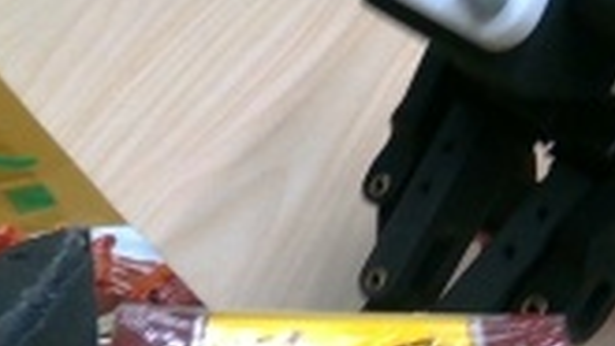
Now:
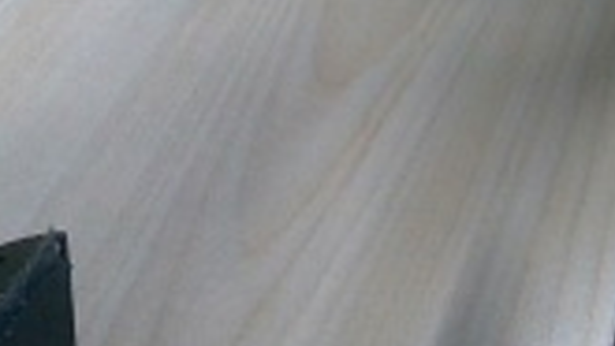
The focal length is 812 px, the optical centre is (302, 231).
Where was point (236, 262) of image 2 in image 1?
out of view
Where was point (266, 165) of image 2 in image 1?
out of view
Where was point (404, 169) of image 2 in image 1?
out of view
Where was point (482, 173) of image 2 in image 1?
out of view
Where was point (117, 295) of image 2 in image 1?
out of view
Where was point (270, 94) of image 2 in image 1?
out of view
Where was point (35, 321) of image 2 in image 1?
on the gripper
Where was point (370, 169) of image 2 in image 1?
out of view
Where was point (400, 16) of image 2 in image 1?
out of view
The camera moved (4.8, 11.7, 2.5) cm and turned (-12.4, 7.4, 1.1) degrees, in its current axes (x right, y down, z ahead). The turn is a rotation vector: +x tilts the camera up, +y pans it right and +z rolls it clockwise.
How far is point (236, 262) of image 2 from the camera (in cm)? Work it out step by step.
In image 1: out of view, so can't triangulate
Depth ≈ 14.9 cm
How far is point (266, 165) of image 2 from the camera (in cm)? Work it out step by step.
In image 1: out of view, so can't triangulate
Depth ≈ 16.0 cm
